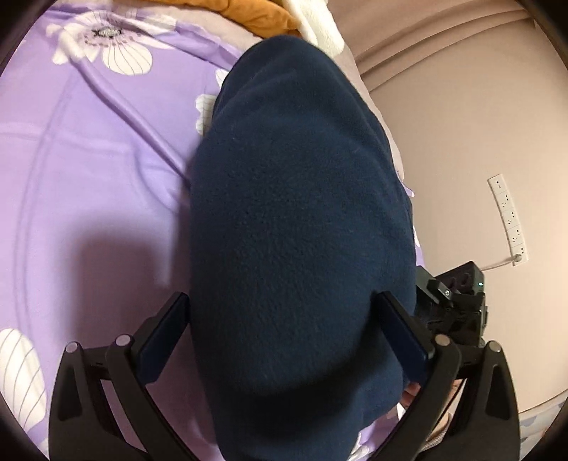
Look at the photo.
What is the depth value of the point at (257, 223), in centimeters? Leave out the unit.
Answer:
9.5
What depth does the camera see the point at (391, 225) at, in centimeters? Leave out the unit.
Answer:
11.3
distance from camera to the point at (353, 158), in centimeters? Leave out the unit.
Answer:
11.4
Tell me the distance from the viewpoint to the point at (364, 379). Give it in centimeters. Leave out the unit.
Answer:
8.6
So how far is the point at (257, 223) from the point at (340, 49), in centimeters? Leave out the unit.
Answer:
48.4
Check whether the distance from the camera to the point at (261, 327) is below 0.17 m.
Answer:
yes
